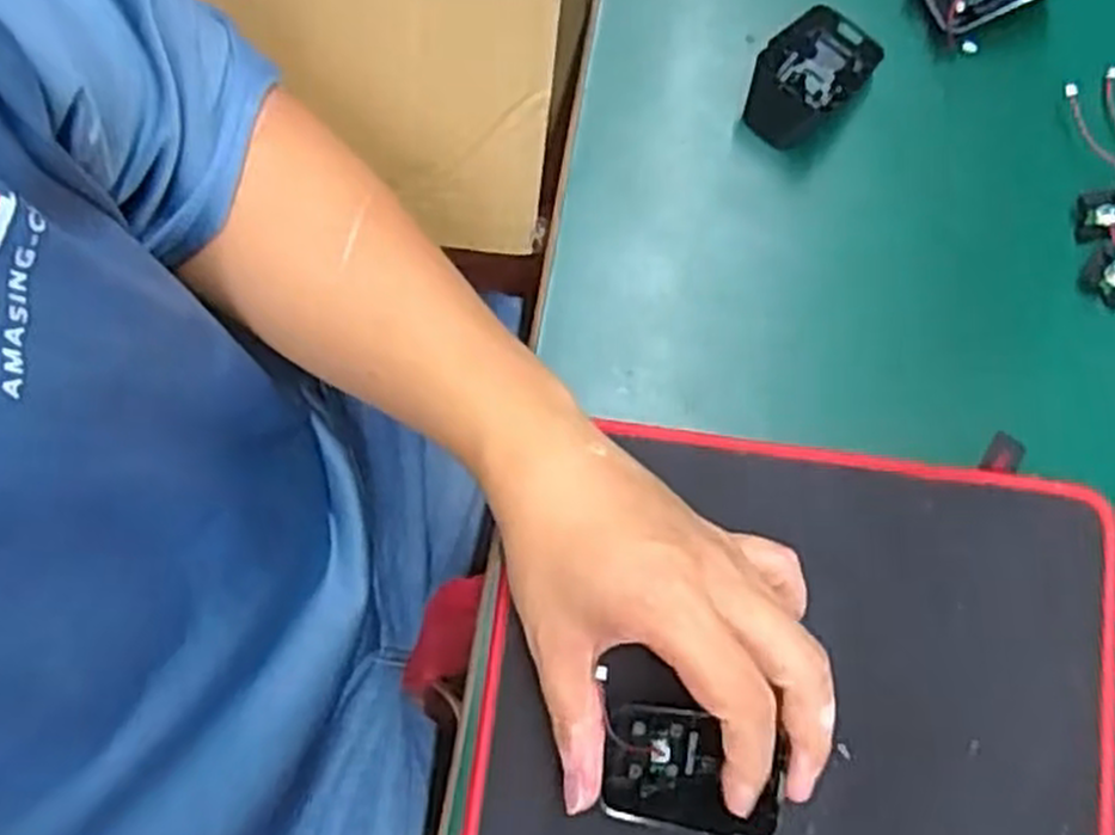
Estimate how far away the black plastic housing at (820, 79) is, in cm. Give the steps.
Opposite edges: (855, 24), (756, 138)
Real size ≈ 7.4 cm
Size in pixels = sqrt((855 - 756)^2 + (138 - 24)^2) = 151 px
Focal length ≈ 960 px
Depth = focal length * real size / size in pixels = 960 * 7.4 / 151 = 47.0 cm
